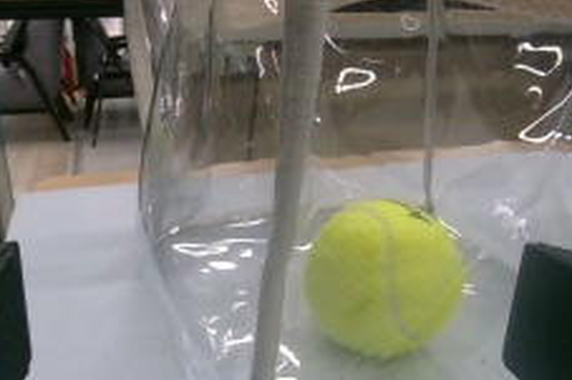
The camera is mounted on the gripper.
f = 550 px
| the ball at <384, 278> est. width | 6.8 cm. |
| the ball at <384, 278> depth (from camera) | 22.3 cm. |
